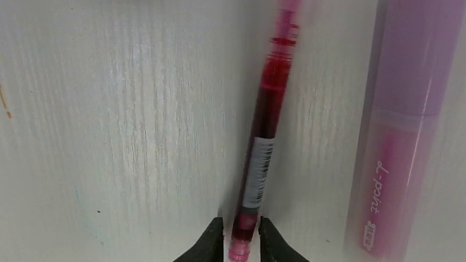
### If the robot's leftward approach in the camera view was meant to end in line with the purple cap at (425, 8), which error did it make, overshot or stopped short?
overshot

### For someone facing the lens head-on, which arm, right or left, would have to reach across their body to touch the purple cap at (425, 8)?
right

